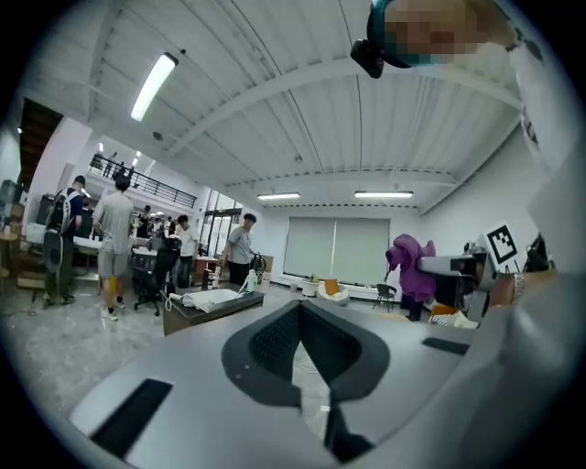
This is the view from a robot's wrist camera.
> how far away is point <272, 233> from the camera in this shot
The depth is 17 ft.
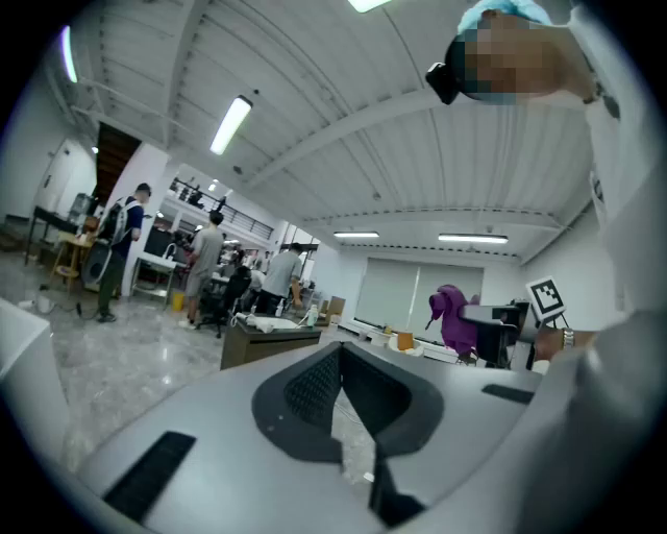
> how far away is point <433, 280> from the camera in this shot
The depth is 13 ft.
